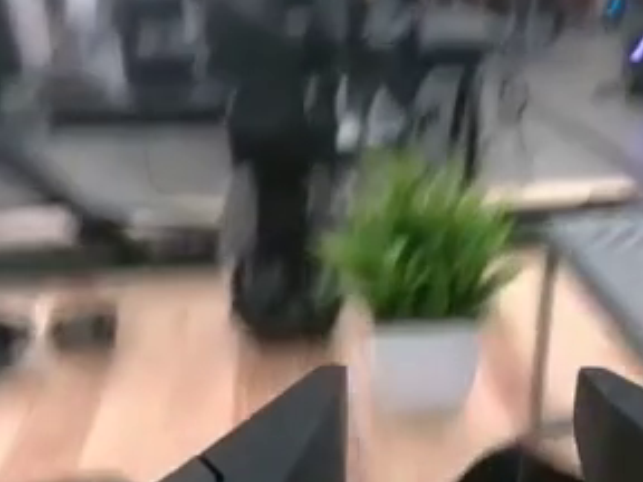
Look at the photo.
**If I'm looking through this camera, how far away is the potted plant at (423, 248) (centimeters)?**
It's about 41.3 cm away.

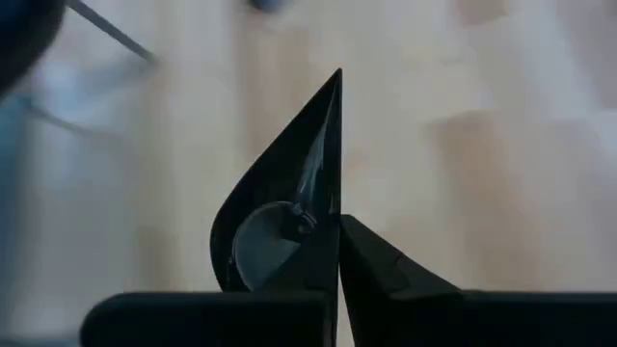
**If I'm looking through this camera, how far away is the glossy black leaf-shaped mini plate at (288, 208) (centimeters)?**
It's about 12.5 cm away.

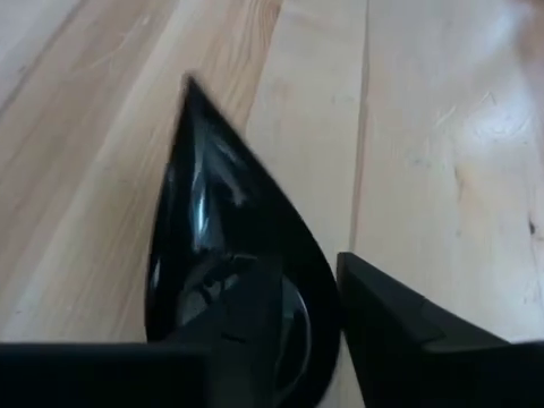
**If I'm looking through this camera, how far away is the teardrop plate at (214, 245) (centimeters)?**
It's about 10.1 cm away.

